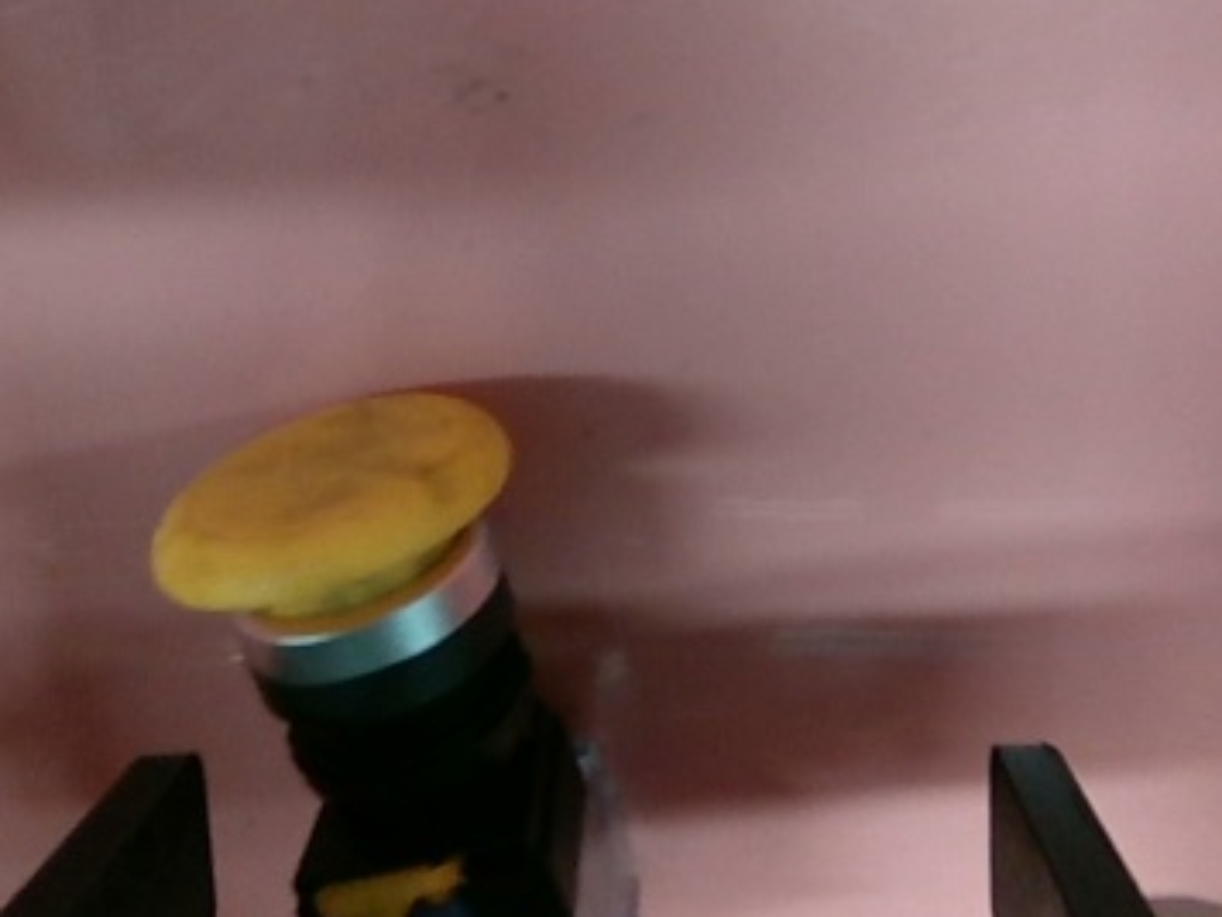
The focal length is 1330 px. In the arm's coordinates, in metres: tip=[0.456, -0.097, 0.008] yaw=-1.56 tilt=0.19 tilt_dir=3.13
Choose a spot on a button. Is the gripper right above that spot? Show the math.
Button: at (410, 736)
Where the gripper would land: (603, 777)
Gap right in the image: about -0.019 m
Gap up in the image: about 0.018 m
Image right, in the arm's axes = (cos(yaw), sin(yaw)) = (cos(-1.56), sin(-1.56)) = (0.011, -1.000)
Image up, in the arm's axes = (-sin(yaw), cos(yaw)) = (1.000, 0.011)
Move = gap right * image right + gap up * image up = -0.019 * (0.011, -1.000) + 0.018 * (1.000, 0.011) = (0.018, 0.019) m
Target = tip + move = (0.456, -0.097) + (0.018, 0.019) = (0.474, -0.078) m
Distance to move = sqrt(0.018^2 + 0.019^2) = 0.026 m
Lined up (within 0.02 m)? 0.026 >= 0.02, so no
